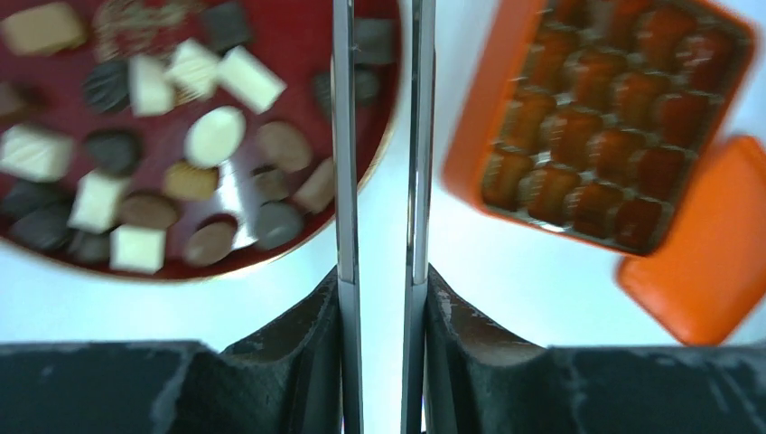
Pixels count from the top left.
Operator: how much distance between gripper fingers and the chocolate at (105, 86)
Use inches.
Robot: 8 inches
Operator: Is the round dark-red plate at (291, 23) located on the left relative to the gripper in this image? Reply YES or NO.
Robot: YES
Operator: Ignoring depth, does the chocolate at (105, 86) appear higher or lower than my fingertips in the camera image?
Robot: higher
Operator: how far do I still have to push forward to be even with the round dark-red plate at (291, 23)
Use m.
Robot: 0.18 metres
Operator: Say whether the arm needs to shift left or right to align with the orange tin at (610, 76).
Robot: right
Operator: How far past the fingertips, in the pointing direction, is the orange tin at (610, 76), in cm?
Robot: 18 centimetres
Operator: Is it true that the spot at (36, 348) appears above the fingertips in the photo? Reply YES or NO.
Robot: NO
